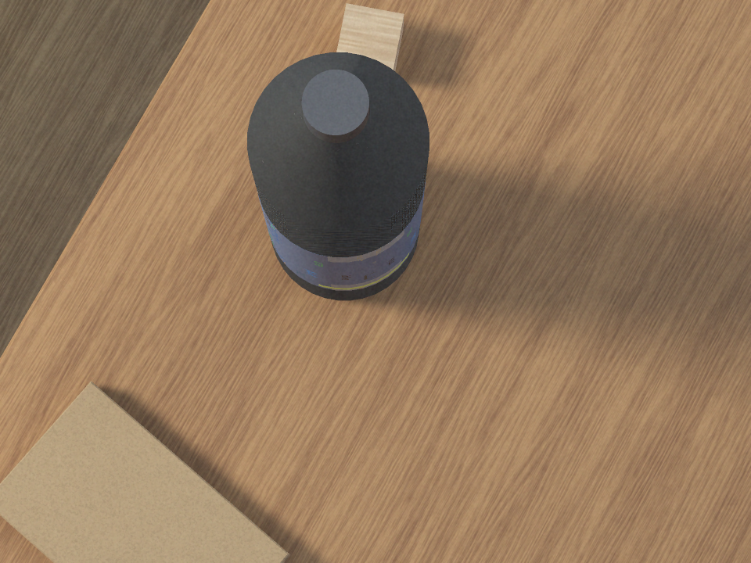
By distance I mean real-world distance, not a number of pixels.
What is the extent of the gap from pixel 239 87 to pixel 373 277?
0.16 m

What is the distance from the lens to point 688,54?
1.26 meters

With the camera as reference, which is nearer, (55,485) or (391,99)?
(391,99)

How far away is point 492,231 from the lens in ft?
4.07

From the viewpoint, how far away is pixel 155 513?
1196 mm

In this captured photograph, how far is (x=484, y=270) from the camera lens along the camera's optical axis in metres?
1.24

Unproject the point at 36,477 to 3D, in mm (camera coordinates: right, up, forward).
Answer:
(-193, -112, 1199)

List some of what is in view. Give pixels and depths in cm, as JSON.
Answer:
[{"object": "bottle", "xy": [340, 172], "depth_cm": 97.1}]

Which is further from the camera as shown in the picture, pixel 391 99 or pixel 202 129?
pixel 202 129

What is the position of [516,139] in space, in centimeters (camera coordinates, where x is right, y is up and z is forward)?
(8.4, 8.4, 125.0)

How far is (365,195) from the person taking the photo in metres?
0.99

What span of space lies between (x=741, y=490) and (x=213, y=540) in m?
0.30

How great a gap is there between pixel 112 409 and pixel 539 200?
0.28m

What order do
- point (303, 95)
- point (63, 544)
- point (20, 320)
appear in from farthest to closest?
point (20, 320) > point (63, 544) > point (303, 95)

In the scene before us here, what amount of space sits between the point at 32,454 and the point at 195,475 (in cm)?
9.4

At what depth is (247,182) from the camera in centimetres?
124.6

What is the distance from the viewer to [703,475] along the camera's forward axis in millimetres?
1220

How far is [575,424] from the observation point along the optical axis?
122.4cm
